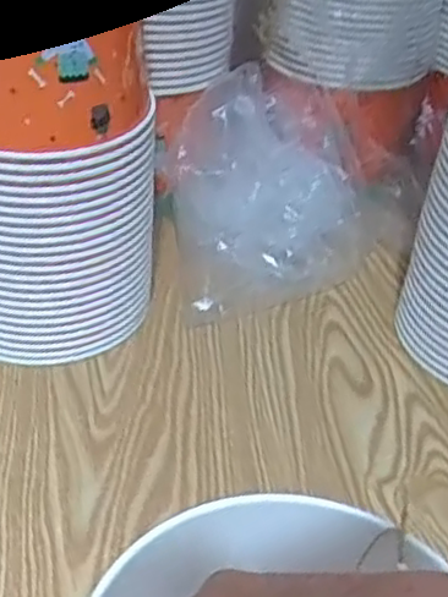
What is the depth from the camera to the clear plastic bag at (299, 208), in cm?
75.0
